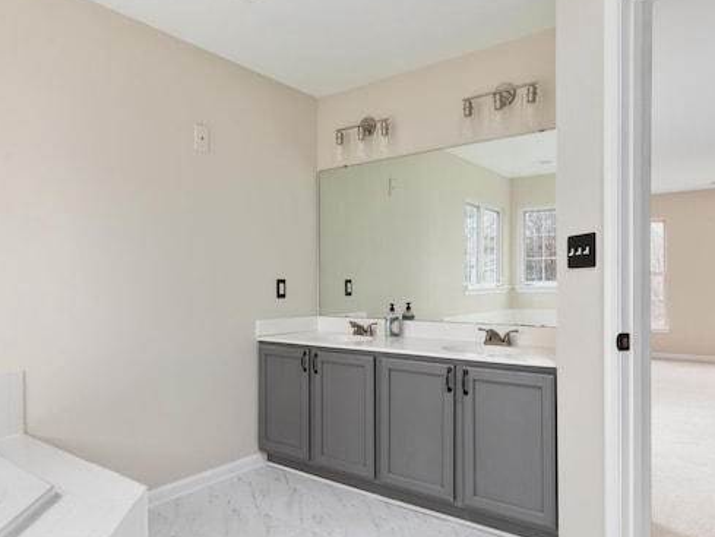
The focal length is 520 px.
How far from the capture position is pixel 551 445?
6.79 feet

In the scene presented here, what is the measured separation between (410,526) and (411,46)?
8.15 feet

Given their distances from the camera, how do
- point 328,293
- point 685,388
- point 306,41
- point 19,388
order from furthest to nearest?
1. point 685,388
2. point 328,293
3. point 306,41
4. point 19,388

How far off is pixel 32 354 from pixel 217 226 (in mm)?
1148

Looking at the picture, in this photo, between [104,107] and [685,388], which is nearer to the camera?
[104,107]

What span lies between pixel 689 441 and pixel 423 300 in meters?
2.29

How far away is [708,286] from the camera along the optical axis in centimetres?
705

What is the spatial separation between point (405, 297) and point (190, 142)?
5.05 feet

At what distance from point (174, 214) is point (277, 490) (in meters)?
1.60

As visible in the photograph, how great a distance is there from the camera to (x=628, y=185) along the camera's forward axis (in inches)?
66.3

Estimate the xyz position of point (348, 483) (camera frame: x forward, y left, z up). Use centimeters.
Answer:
(283, 5, -119)

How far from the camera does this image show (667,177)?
6.33 m

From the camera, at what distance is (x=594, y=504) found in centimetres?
180

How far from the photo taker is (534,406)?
213 cm

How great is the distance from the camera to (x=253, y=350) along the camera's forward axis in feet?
10.5

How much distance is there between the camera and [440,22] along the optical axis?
263 centimetres

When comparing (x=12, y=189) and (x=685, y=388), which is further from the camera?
(x=685, y=388)

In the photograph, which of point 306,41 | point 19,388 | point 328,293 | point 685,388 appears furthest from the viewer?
point 685,388

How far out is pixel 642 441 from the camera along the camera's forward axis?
1.67 metres

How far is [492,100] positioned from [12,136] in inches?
90.1

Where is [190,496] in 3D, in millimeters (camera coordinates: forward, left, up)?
(2740, 888, -1218)

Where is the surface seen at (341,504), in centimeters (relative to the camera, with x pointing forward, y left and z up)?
(264, 8, -122)

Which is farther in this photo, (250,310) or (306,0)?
(250,310)
